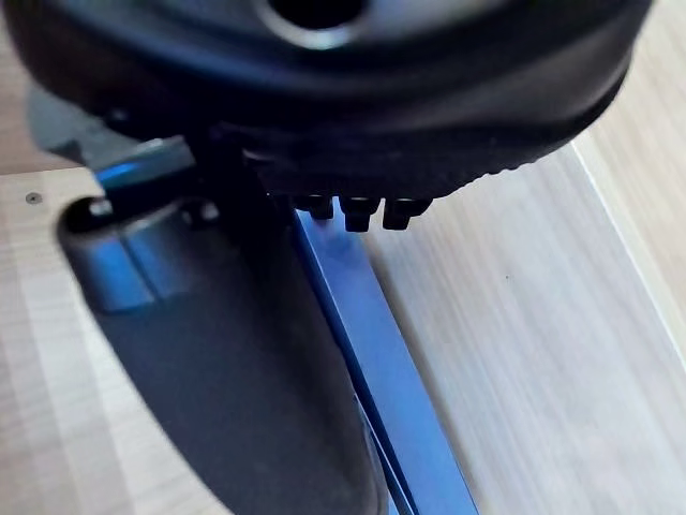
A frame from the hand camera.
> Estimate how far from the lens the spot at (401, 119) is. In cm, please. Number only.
5.0
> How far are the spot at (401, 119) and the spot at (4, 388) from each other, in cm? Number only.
43.6
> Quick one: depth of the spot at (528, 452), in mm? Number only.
185
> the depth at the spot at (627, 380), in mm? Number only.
133
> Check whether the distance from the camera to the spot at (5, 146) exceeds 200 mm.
yes
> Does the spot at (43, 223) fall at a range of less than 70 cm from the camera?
yes
